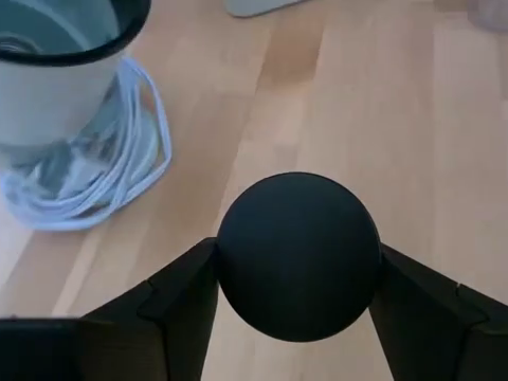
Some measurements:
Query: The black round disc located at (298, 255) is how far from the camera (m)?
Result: The depth is 0.095 m.
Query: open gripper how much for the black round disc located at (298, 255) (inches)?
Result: Just about 1.8 in.
